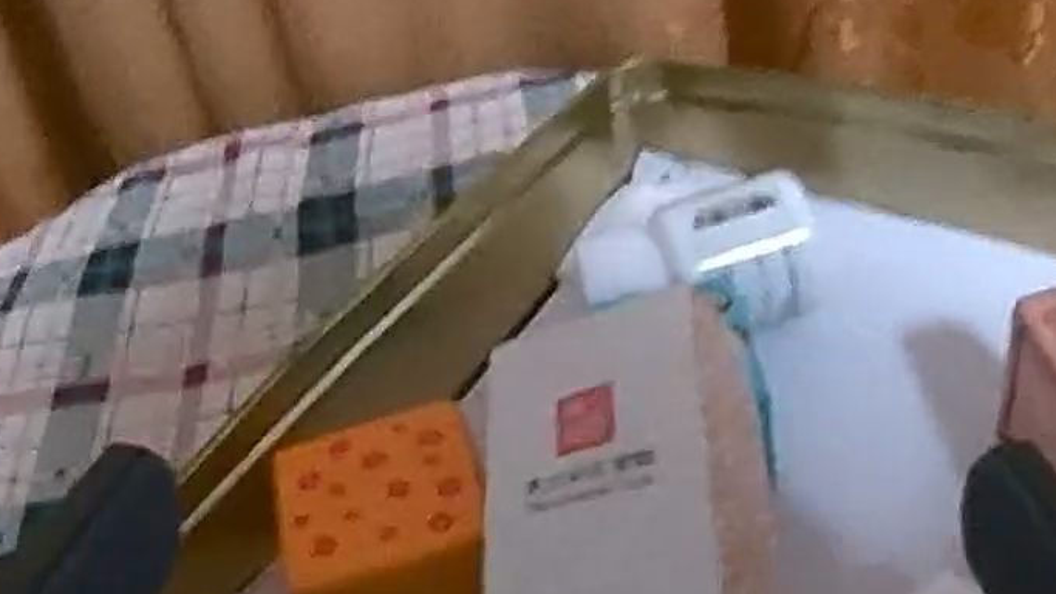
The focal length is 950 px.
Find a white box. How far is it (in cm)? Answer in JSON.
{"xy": [613, 549], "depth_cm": 13.4}
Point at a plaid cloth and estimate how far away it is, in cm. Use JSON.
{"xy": [10, 364], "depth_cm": 27.0}
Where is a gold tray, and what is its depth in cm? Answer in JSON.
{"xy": [906, 116], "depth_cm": 22.8}
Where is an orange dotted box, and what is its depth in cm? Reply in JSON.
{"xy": [388, 526], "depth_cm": 15.5}
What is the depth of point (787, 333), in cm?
22.7
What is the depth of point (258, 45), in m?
0.390
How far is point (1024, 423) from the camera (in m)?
0.169
